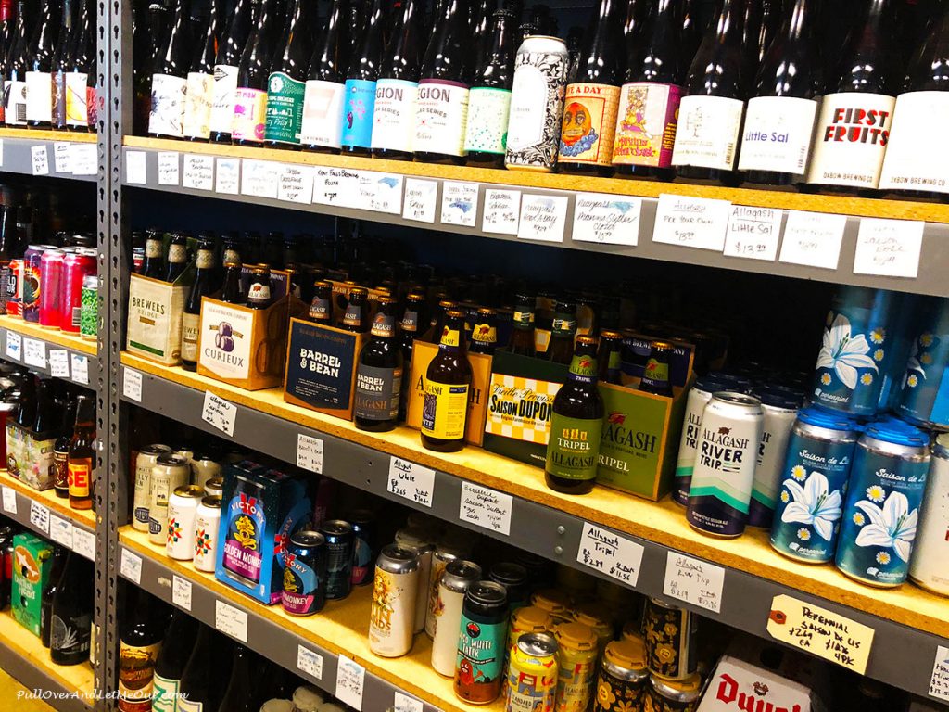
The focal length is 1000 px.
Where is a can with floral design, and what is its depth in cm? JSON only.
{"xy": [882, 502], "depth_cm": 100.3}
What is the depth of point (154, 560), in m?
1.616
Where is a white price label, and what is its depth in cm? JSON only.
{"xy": [690, 222], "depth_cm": 105.1}
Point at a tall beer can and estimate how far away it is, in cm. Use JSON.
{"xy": [724, 465], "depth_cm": 109.0}
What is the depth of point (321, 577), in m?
1.462
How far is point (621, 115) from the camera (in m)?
1.152
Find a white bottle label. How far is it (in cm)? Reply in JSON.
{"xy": [852, 140], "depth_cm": 101.3}
